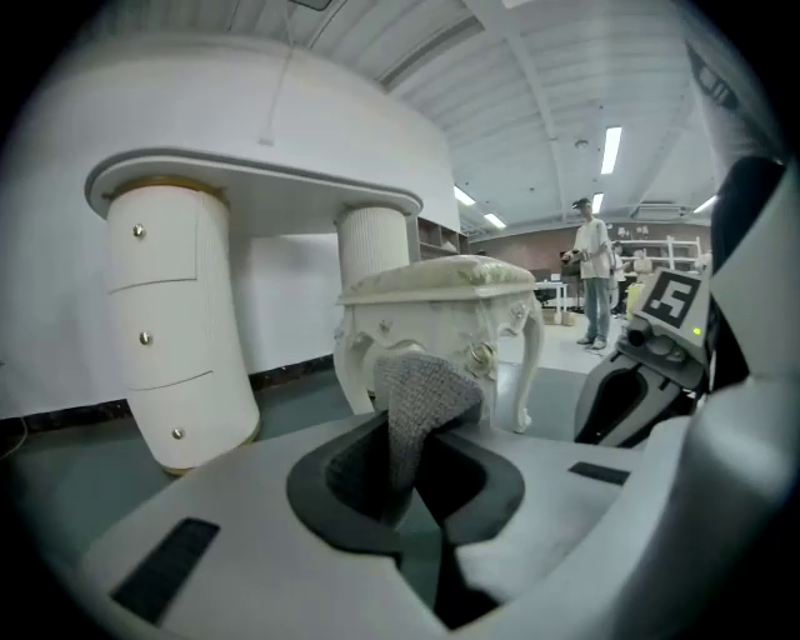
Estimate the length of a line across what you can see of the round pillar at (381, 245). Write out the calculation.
Real size ≈ 25.7 cm
Endpoints: (339, 249), (408, 243)
Size in the image = √((408 − 339)² + (249 − 243)²) = 69 px
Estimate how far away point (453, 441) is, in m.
0.074
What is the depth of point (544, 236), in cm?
428.0
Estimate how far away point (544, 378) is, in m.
0.676
